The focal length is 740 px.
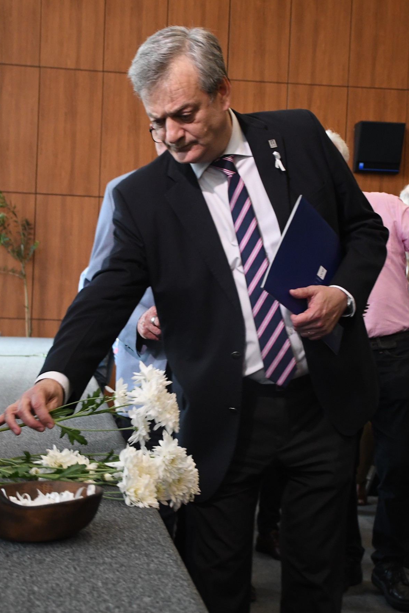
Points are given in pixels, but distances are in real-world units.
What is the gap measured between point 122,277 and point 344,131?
6.48 m

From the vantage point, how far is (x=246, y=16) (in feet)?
24.6

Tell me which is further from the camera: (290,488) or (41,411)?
(290,488)

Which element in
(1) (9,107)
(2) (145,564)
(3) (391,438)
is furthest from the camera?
(1) (9,107)

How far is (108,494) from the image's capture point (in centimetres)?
122

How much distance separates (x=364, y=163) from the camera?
7.53 metres

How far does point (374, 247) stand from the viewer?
169cm

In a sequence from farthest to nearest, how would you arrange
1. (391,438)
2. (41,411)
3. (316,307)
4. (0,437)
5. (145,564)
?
(391,438) > (0,437) > (316,307) > (41,411) > (145,564)

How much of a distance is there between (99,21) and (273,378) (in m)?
6.54

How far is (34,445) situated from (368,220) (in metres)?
0.92

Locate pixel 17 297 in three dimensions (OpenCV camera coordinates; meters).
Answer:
(-1.86, -0.09, 7.36)

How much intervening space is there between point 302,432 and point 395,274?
149 cm

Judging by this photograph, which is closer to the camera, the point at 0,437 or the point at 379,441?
the point at 0,437

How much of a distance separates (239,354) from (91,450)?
38 centimetres

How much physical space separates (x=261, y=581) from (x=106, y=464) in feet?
7.19

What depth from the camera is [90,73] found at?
7.33 metres

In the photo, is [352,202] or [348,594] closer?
[352,202]

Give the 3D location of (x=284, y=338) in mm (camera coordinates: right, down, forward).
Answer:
(171, 69, 1593)

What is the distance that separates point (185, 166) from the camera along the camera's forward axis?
65.5 inches

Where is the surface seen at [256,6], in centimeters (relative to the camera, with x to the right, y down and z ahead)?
(53, -303, 749)

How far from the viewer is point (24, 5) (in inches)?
284

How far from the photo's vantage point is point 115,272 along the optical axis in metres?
1.60

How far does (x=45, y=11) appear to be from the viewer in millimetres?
7241
